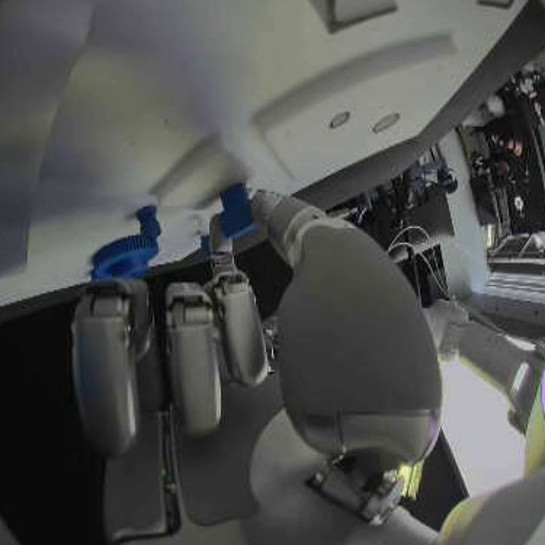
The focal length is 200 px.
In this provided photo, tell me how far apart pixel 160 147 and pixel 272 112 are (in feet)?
0.168

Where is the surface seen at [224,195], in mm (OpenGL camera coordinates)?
(-34, 44, -132)

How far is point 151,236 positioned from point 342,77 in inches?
4.95

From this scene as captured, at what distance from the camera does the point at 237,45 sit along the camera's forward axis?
1.71 inches

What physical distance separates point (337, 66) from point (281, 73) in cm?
2.7

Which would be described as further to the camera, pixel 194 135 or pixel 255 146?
pixel 255 146

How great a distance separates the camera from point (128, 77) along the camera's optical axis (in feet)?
0.114

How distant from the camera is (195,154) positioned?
8.3cm

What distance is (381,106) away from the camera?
0.088 m

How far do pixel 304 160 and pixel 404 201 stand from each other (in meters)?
0.604

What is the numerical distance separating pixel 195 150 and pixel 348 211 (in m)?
1.404

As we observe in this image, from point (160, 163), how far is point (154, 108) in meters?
0.032

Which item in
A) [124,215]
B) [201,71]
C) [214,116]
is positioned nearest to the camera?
[201,71]

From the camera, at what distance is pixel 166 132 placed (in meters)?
0.064

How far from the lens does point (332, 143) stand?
11.9 cm

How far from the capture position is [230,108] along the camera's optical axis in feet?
0.225

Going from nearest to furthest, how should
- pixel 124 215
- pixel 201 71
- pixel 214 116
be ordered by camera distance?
1. pixel 201 71
2. pixel 214 116
3. pixel 124 215

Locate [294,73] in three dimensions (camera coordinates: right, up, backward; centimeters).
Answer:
(0.9, 6.3, -6.2)

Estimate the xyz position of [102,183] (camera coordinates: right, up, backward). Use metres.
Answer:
(-0.077, 0.032, -0.065)

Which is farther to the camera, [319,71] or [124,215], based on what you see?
[124,215]

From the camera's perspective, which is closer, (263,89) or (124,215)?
(263,89)

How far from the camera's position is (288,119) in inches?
3.07

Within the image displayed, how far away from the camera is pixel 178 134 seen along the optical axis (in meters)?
0.068
